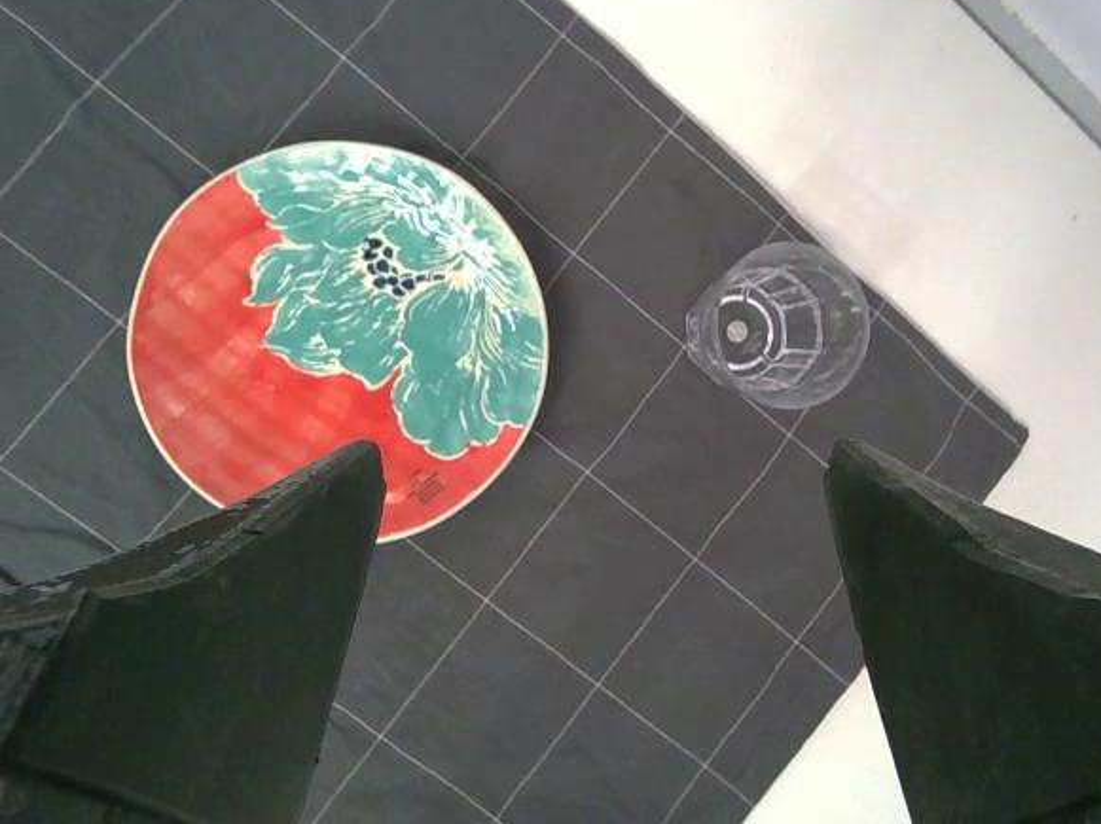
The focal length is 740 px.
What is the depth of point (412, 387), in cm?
41.9
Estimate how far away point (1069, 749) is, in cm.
7.2
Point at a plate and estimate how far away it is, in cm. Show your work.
Position in the image: (334, 294)
Edges: (137, 290), (545, 379)
Size in the image = √((545 − 137)² + (379 − 290)²) = 418 px
True size ≈ 21.7 cm
Depth = focal length × true size / size in the image = 740 × 21.7 / 418 = 38.4 cm
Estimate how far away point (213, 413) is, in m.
0.398
